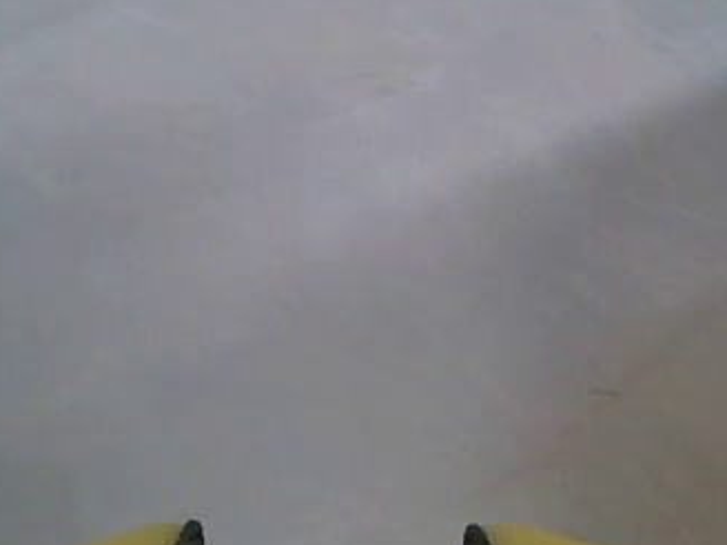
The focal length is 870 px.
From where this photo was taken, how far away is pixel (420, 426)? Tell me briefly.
The depth is 16.7 centimeters.
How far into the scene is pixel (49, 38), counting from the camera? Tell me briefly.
Roughly 15.8 centimeters from the viewpoint.
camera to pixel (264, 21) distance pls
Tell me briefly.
Close to 17.7 centimeters.
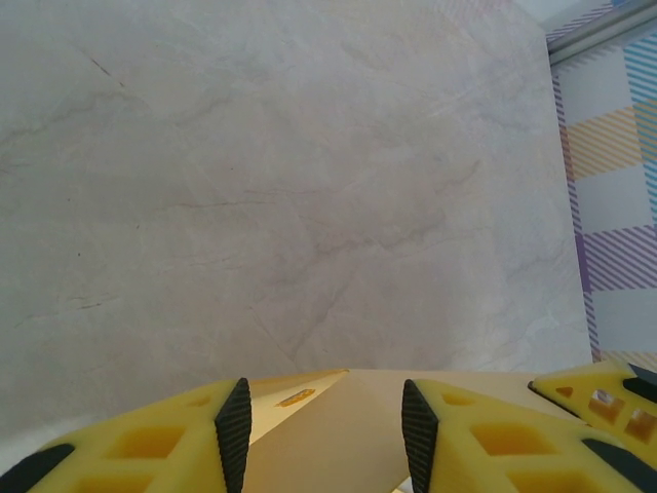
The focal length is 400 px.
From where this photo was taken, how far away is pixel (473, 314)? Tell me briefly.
The depth is 37.1 centimeters.
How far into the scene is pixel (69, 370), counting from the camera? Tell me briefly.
Roughly 17.0 centimeters from the viewpoint.
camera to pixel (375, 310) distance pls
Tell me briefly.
Close to 29.1 centimeters.
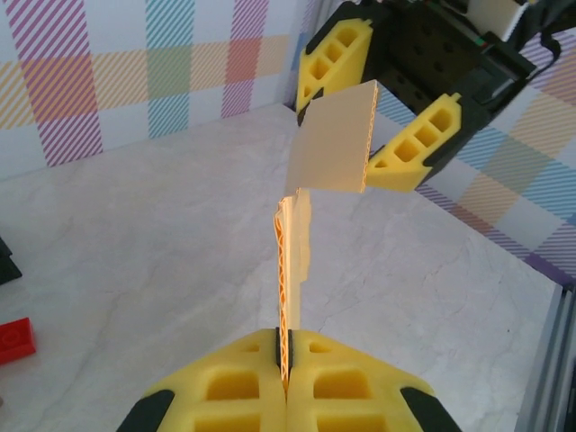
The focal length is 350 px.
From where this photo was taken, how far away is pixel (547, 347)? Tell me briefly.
The depth is 52.2 centimeters.
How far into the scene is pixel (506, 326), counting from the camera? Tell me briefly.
Roughly 53.3 centimeters from the viewpoint.
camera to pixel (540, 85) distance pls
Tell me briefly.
Close to 60.3 centimeters.
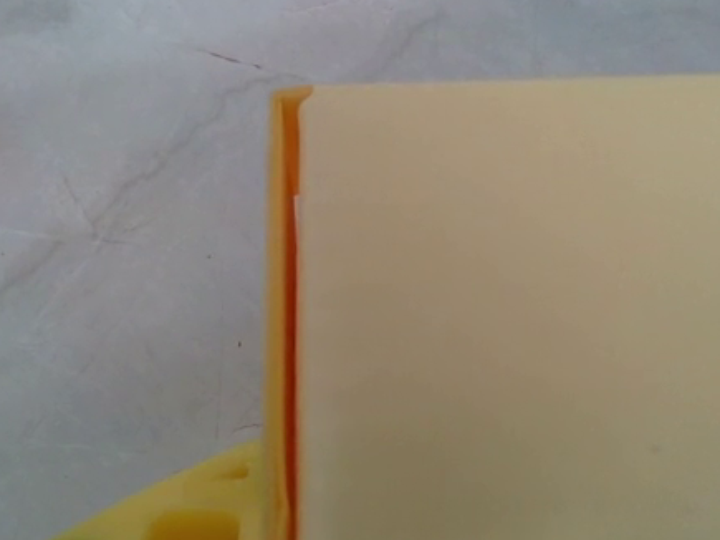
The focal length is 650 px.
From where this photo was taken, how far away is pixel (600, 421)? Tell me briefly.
The depth is 4.6 centimeters.
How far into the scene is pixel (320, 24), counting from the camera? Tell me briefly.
Roughly 20.0 centimeters from the viewpoint.
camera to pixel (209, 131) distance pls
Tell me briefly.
Close to 18.0 centimeters.
